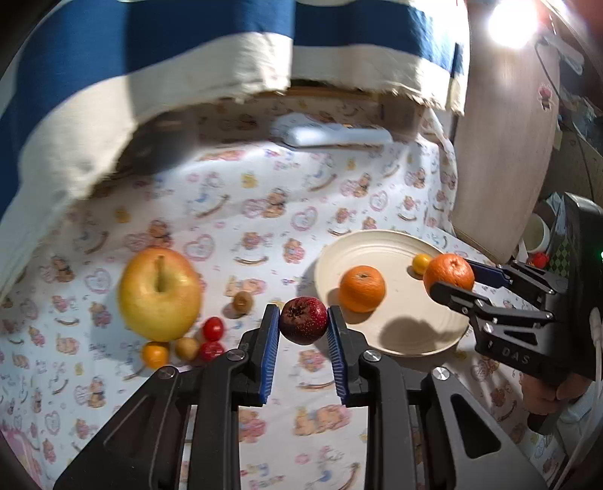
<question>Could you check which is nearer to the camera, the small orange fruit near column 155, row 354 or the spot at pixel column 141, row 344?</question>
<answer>The small orange fruit near column 155, row 354</answer>
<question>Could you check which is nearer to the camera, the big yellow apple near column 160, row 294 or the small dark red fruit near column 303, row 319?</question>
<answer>The small dark red fruit</answer>
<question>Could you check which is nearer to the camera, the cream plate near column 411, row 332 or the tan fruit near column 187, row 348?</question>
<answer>The tan fruit</answer>
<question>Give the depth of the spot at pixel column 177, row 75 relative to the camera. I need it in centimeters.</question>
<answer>11.2 centimeters</answer>
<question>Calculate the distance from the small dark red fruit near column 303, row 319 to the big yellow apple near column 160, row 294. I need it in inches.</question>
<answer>5.4 inches</answer>
